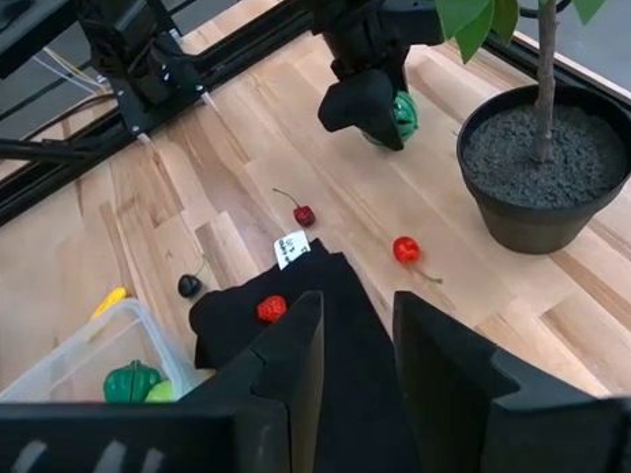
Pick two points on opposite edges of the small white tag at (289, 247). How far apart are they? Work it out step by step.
Real size ≈ 3.5 cm
Endpoints: (277, 256), (305, 237)
Apparent size = √((305 − 277)² + (256 − 237)²) = 34 px
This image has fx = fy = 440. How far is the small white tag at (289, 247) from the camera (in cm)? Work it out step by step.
Distance from the camera = focal length × real size / apparent size = 440 × 3.5 / 34 = 45.3 cm
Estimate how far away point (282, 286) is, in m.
0.427
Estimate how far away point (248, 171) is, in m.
0.542
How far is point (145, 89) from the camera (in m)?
0.603
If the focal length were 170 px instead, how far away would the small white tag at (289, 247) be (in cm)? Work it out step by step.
Distance from the camera = focal length × real size / apparent size = 170 × 3.5 / 34 = 17.5 cm
